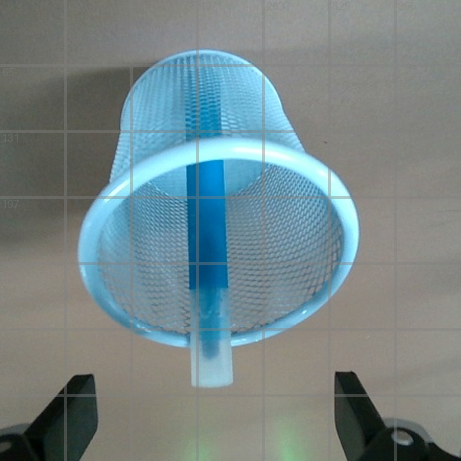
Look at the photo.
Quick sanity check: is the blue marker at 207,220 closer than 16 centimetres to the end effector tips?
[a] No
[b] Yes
[b]

